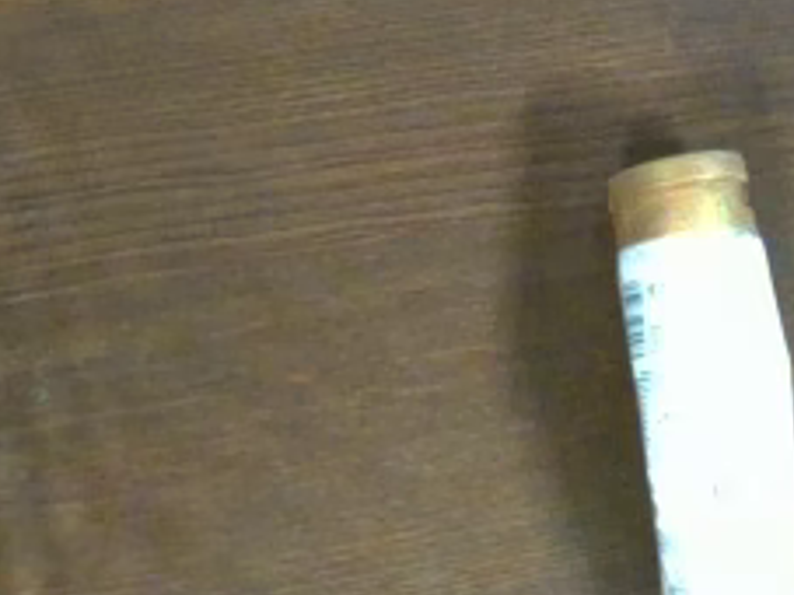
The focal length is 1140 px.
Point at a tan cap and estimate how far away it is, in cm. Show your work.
Position in the image: (680, 194)
Endpoints: (610, 205), (742, 190)
Size in the image = √((742 - 610)² + (205 - 190)²) = 133 px
Real size ≈ 4.5 cm
Depth = focal length × real size / size in the image = 1140 × 4.5 / 133 = 38.6 cm
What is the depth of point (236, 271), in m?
0.408
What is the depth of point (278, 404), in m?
0.402
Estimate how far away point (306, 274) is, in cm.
40.9
